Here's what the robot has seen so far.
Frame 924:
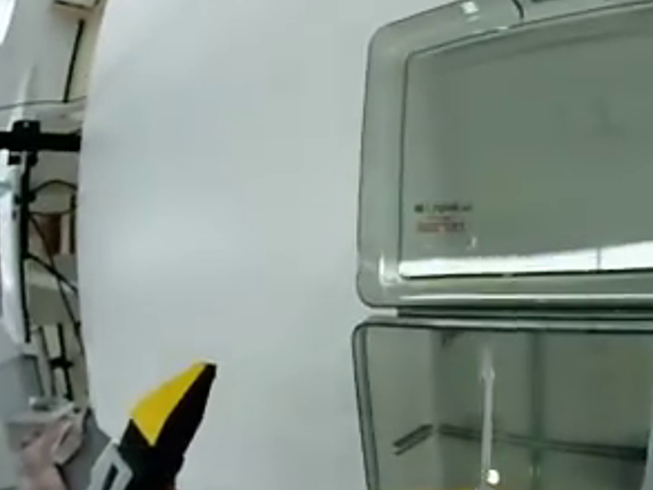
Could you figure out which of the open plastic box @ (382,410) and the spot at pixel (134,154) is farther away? the spot at pixel (134,154)
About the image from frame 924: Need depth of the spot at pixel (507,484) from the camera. about 17.4 cm
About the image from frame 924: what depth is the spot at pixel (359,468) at about 23.9 cm
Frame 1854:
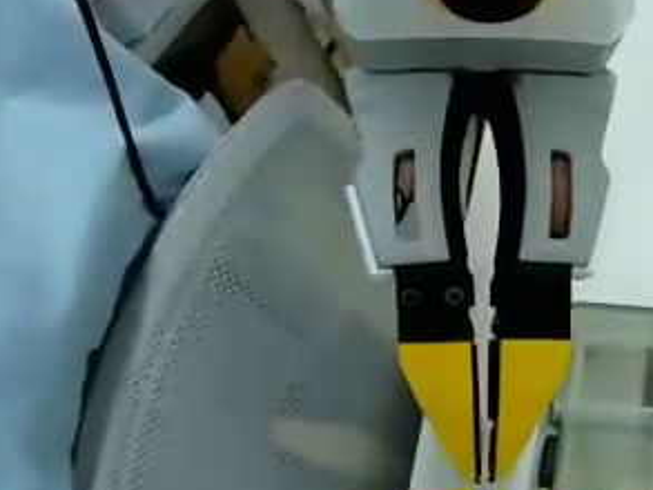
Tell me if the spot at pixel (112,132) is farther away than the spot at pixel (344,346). no
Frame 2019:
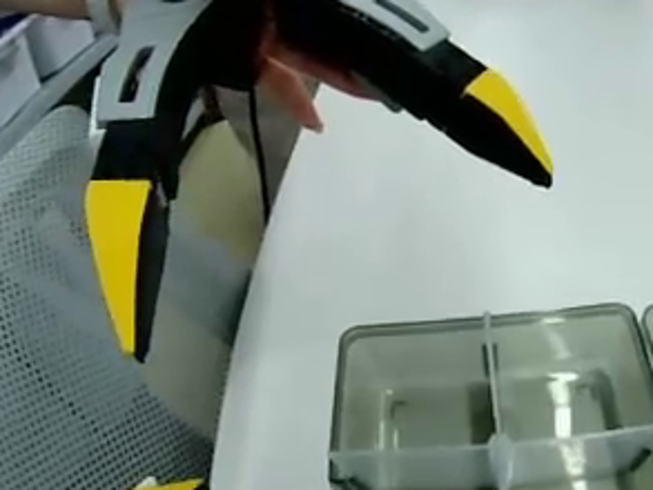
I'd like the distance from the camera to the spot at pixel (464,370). about 19.3 cm
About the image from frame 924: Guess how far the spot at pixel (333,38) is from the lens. about 25.4 cm
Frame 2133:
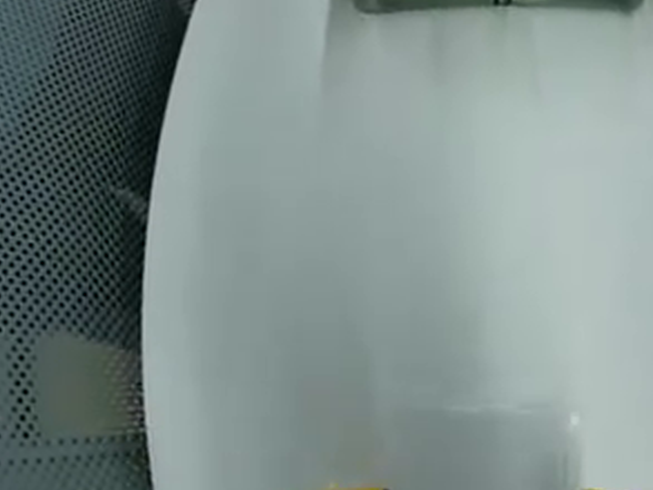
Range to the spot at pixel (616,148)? about 12.9 cm
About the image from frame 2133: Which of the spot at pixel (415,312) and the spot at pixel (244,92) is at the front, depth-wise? the spot at pixel (415,312)
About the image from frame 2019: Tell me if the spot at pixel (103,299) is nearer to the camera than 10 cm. no
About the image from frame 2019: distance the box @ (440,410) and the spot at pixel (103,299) about 18.7 cm
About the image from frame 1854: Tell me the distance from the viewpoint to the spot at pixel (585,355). about 23.1 cm
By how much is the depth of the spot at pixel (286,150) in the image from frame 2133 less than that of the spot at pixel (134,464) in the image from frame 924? 3.0 cm
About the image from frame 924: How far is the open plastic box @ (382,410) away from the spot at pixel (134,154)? about 40.4 cm
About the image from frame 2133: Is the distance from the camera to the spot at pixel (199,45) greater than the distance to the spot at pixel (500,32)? yes
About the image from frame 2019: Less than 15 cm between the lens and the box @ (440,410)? no
